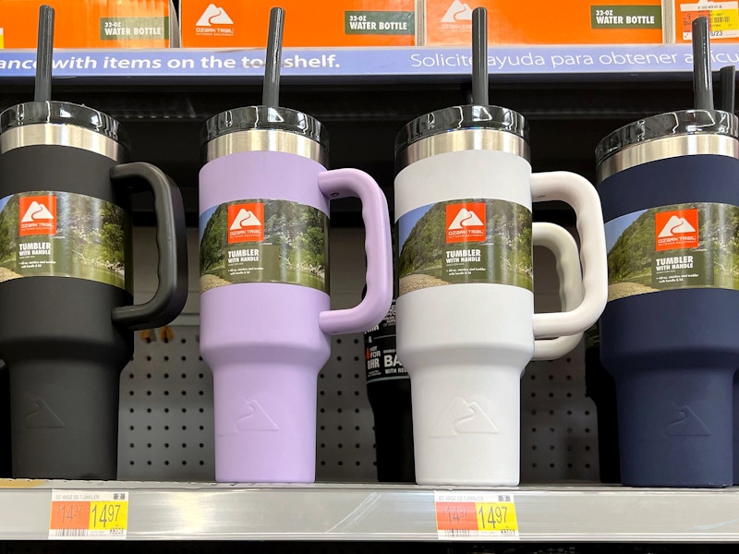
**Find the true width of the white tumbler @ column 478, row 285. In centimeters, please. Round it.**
14cm

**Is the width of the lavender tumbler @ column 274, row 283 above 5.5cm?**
yes

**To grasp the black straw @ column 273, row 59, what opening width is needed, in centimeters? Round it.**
1cm

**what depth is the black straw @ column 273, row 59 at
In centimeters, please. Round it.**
92cm

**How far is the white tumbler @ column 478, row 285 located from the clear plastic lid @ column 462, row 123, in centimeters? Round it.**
12cm

